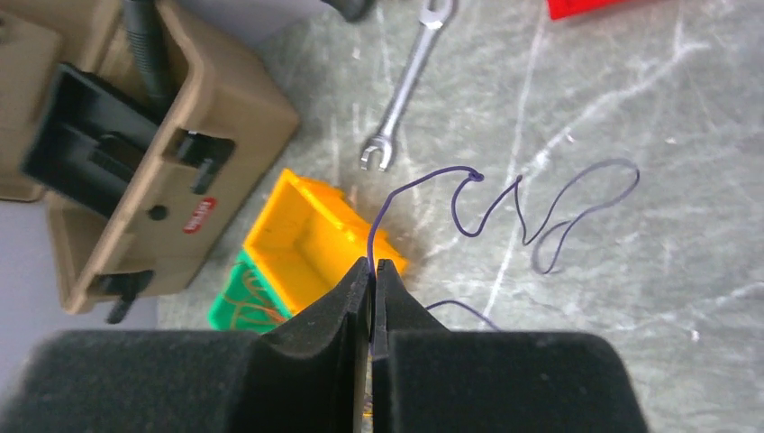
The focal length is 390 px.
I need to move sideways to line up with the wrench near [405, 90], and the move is 2.5 centimetres to the right.
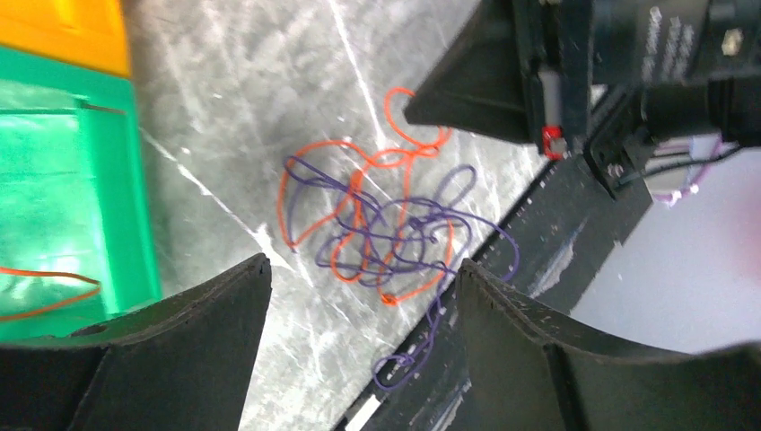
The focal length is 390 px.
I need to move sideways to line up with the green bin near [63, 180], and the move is 15.3 centimetres to the left.
